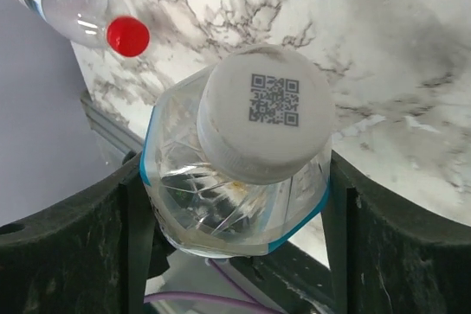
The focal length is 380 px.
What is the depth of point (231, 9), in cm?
25.6
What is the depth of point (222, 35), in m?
0.276
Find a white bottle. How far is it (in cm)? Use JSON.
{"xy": [236, 154], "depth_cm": 8.6}
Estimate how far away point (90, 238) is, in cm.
8.0
